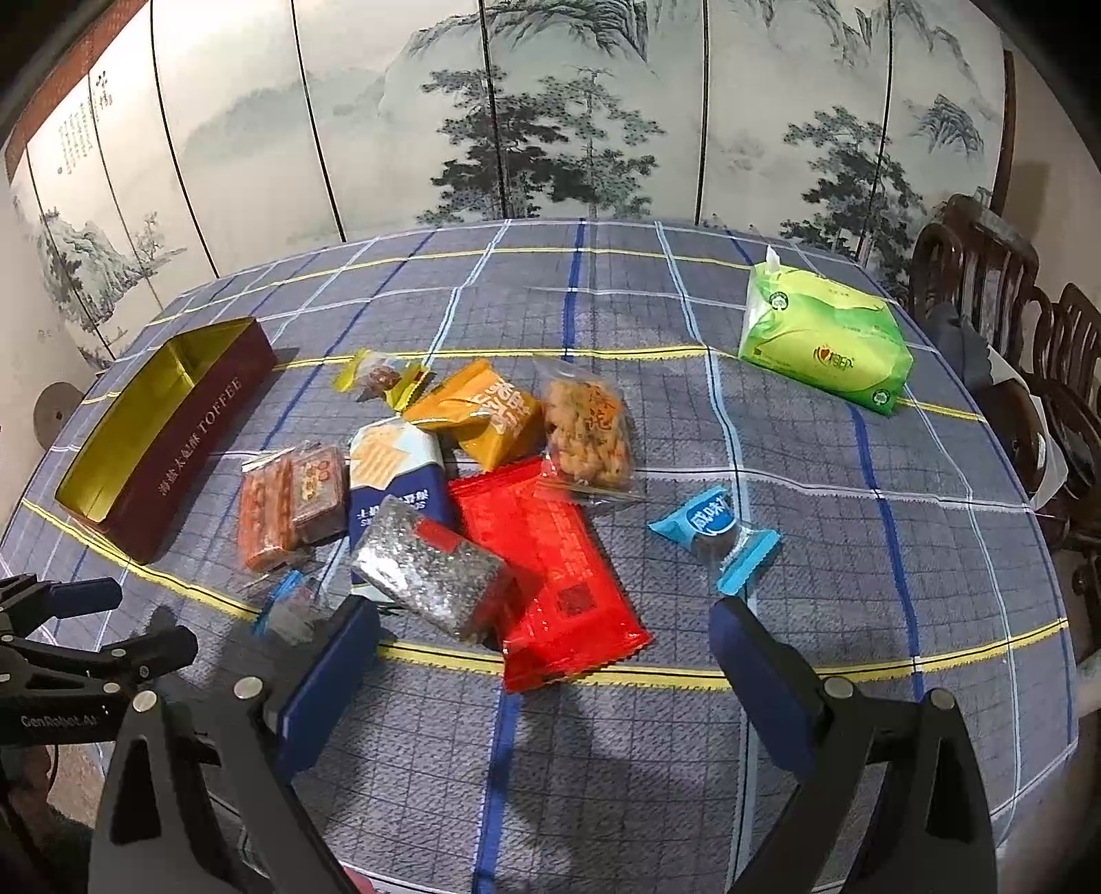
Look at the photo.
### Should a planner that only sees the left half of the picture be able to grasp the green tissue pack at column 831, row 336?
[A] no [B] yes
A

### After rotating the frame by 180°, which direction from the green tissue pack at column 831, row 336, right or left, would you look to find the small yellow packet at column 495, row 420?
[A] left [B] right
B

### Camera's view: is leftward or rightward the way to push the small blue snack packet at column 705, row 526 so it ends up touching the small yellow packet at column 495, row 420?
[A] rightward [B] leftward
B

